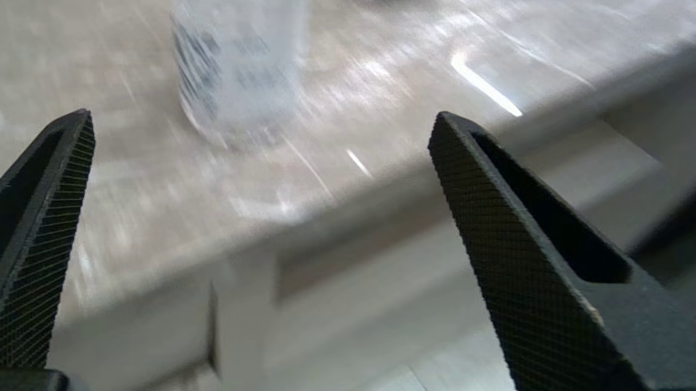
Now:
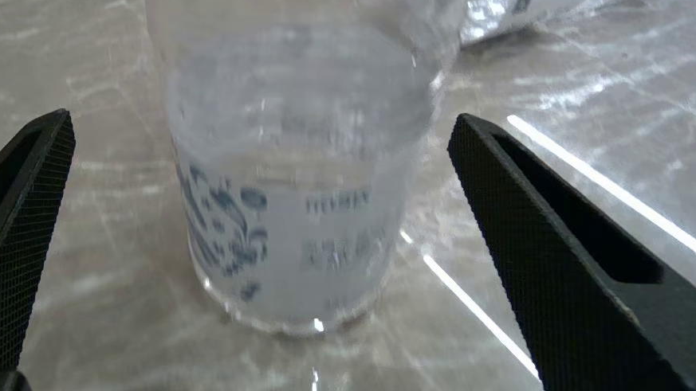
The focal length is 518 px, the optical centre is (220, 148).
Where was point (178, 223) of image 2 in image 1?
[173, 88]
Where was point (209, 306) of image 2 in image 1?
[189, 128]
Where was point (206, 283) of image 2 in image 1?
[188, 114]
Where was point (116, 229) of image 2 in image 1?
[135, 90]
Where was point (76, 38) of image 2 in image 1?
out of view
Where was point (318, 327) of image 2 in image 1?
[250, 138]
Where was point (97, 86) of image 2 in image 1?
[121, 9]
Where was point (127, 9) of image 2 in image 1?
out of view
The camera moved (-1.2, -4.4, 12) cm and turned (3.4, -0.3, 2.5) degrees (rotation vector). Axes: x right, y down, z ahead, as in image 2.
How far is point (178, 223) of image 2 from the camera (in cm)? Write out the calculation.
Match in image 1: (173, 88)
Lens distortion: small
Corrected for the turn = (173, 88) rotated by (-3.4, 0.3, -2.5) degrees = (174, 121)
Parallax in y = 121 - 223 = -102 px
Pixels from centre = 121 - 148 = -27 px
Depth = (focal length × move down - pixels from centre × move ahead) / parallax = (518 × (-4.4) - (-27) × 12) / (-102) = (-2279.2 - (-324)) / (-102) = -1955.2 / (-102) = 19.2 cm
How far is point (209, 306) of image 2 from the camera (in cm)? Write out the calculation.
Match in image 1: (189, 128)
Lens distortion: small
Corrected for the turn = (189, 128) rotated by (-3.4, 0.3, -2.5) degrees = (192, 160)
Parallax in y = 160 - 306 = -146 px
Pixels from centre = 160 - 148 = 12 px
Depth = (focal length × move down - pixels from centre × move ahead) / parallax = (518 × (-4.4) - 12 × 12) / (-146) = (-2279.2 - 144) / (-146) = -2423.2 / (-146) = 16.6 cm
